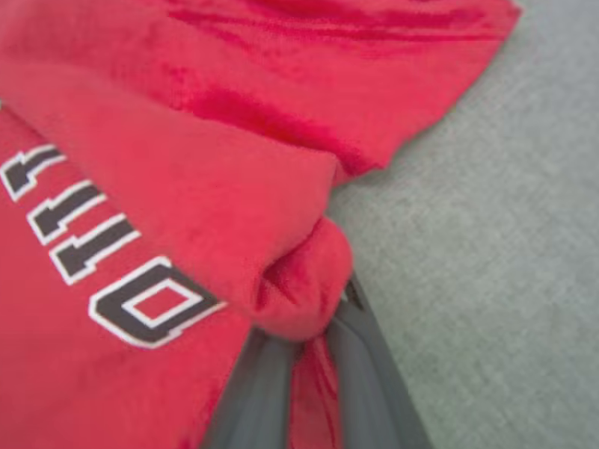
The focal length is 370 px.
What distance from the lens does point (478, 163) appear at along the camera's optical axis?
14.8 centimetres

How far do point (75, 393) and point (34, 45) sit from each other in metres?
0.116

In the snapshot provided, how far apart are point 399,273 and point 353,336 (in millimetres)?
66

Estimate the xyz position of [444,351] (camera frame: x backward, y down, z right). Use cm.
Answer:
(-12.4, 4.4, 5.0)

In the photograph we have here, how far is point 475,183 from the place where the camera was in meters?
0.144

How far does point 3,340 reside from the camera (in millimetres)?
112

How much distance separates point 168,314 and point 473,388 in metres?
0.103

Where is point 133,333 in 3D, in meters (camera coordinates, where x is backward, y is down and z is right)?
(-0.111, 0.033, -0.050)

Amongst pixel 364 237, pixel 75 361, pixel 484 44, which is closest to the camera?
pixel 75 361

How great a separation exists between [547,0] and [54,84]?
0.779 feet

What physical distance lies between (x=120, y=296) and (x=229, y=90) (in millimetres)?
80

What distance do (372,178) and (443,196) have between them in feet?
0.095

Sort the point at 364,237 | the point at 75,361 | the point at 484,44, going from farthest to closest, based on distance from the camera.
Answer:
the point at 484,44 > the point at 364,237 > the point at 75,361

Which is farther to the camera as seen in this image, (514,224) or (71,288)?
(514,224)

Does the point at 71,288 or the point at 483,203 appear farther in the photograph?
the point at 483,203

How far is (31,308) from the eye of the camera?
11.5 cm

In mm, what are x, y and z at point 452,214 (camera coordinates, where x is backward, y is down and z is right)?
(-140, -4, 59)

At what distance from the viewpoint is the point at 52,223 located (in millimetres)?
119

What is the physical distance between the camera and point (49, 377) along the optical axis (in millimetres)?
109

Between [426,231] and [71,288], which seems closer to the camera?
[71,288]

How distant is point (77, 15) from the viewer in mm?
131

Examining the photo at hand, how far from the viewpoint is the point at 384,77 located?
0.151 metres

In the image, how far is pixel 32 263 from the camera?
11.8cm
